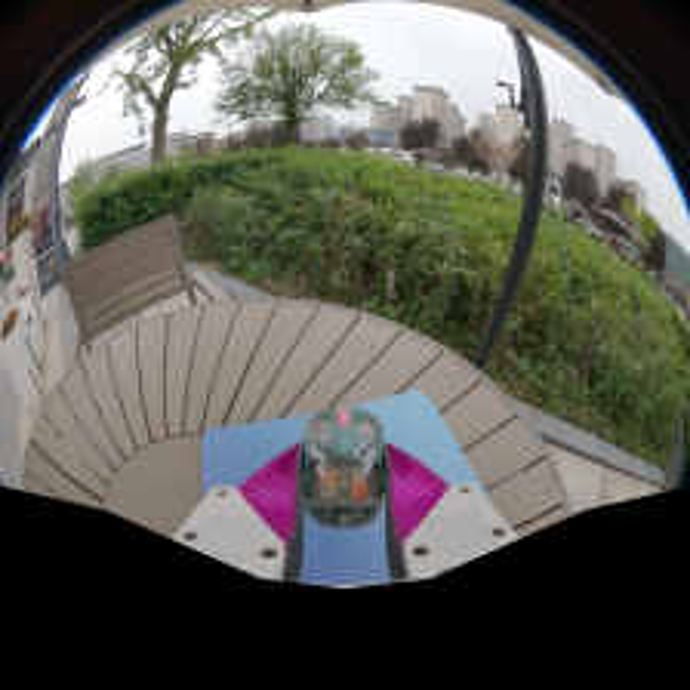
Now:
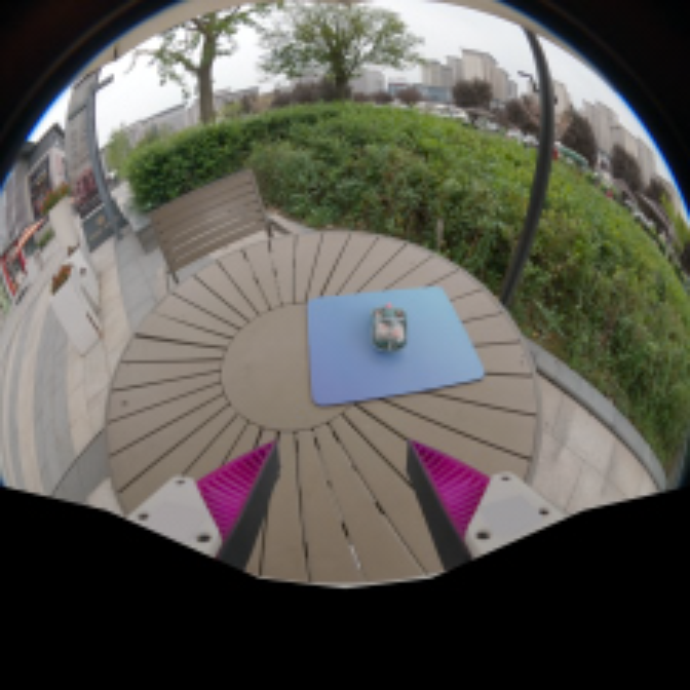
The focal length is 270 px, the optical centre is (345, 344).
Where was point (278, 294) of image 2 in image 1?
[164, 414]
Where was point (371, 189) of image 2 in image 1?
[313, 239]
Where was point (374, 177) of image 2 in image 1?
[317, 225]
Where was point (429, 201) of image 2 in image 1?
[378, 249]
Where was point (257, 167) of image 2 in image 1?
[194, 216]
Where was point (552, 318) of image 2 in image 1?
[526, 367]
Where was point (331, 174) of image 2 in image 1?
[271, 223]
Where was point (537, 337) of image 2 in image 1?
[509, 388]
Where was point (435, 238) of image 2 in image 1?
[386, 291]
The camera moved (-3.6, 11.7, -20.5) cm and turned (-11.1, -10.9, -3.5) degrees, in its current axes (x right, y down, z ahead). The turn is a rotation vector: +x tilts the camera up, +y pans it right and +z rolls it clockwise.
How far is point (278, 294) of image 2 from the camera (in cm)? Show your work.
In image 1: (164, 414)
Lens distortion: too large to triangulate
Depth by eye ~ 52.3 cm
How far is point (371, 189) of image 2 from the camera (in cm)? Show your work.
In image 1: (313, 239)
Lens distortion: too large to triangulate
Depth by eye ~ 182.7 cm
